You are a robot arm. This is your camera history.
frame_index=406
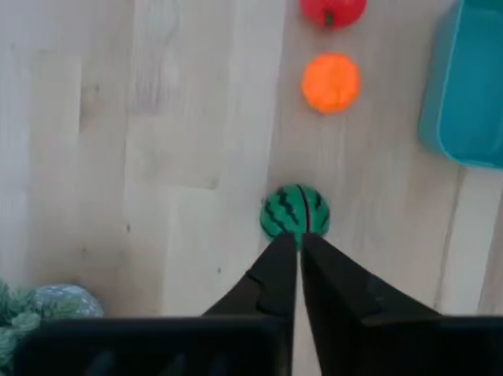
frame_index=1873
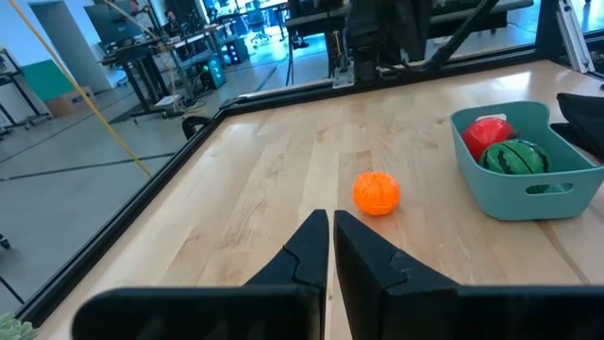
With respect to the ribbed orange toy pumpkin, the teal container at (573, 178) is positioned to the right in the frame.
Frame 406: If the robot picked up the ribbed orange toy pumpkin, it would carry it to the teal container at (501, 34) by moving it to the right in the frame.
